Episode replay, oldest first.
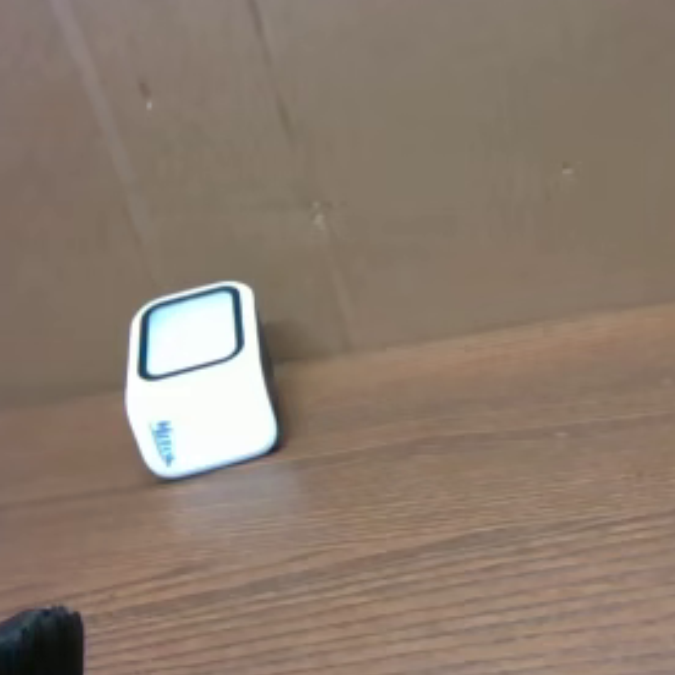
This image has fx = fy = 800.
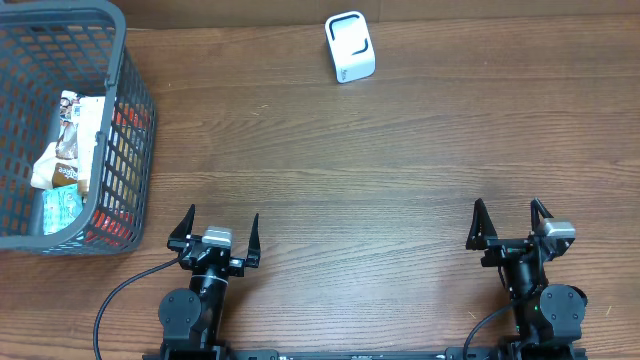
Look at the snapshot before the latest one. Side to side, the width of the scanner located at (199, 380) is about 9 centimeters.
